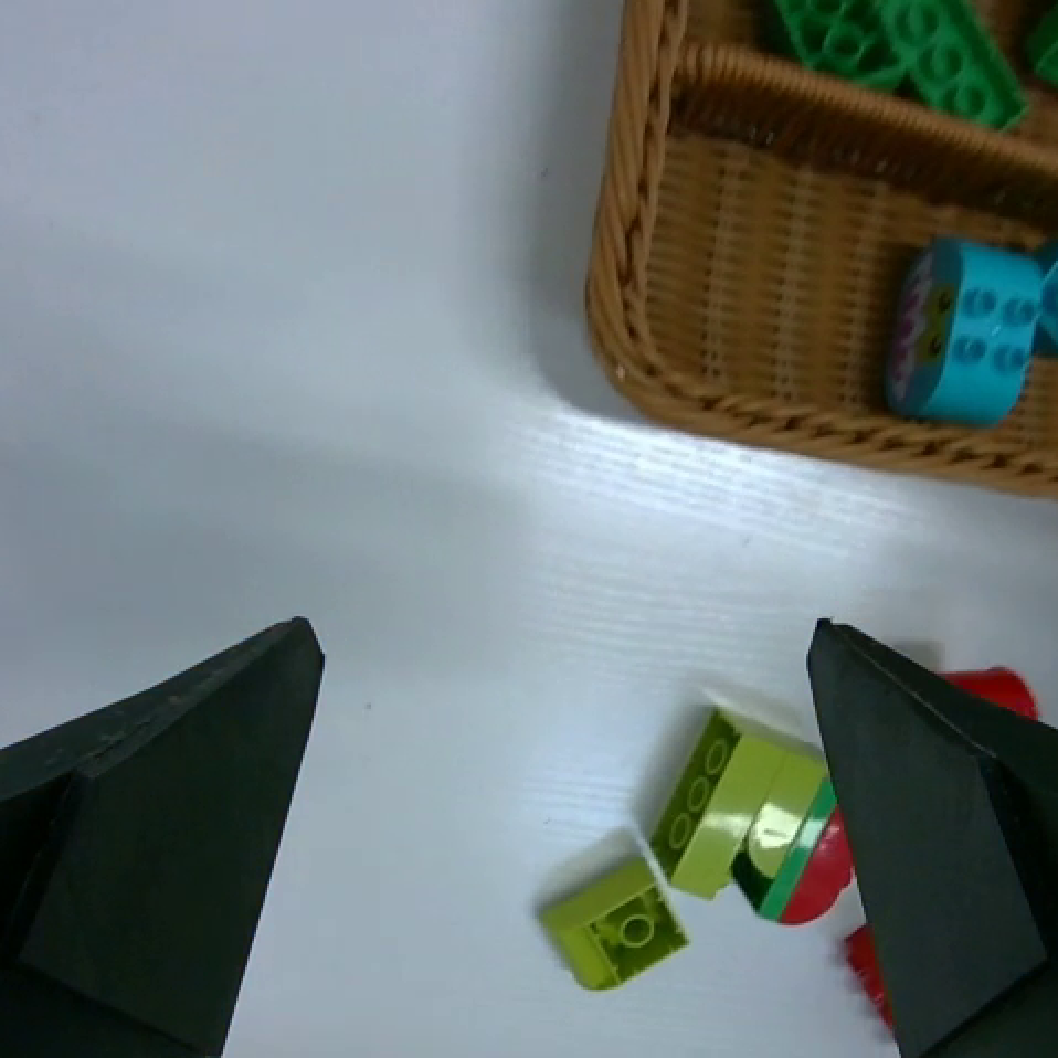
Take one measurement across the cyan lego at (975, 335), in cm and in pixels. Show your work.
Actual size ≈ 4.6 cm
Opposite edges: (899, 320), (1033, 348)
Size in the image = sqrt((1033 - 899)^2 + (348 - 320)^2) = 137 px
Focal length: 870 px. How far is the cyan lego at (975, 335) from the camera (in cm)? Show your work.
Distance = focal length * actual size / size in the image = 870 * 4.6 / 137 = 29.2 cm
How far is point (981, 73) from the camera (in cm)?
30.6
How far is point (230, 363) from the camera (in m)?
0.286
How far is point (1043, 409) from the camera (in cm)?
34.6
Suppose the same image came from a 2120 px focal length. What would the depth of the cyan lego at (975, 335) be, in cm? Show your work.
Distance = focal length * actual size / size in the image = 2120 * 4.6 / 137 = 71.2 cm
